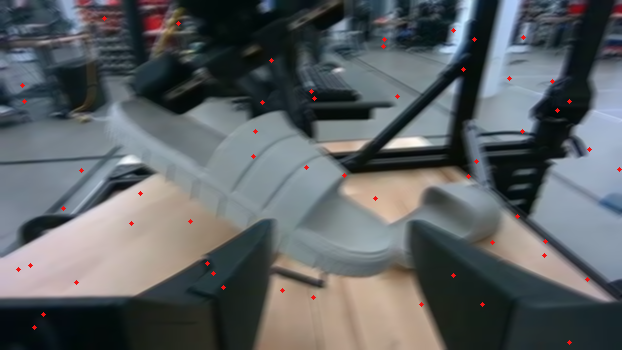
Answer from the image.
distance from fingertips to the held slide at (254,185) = 111 mm.
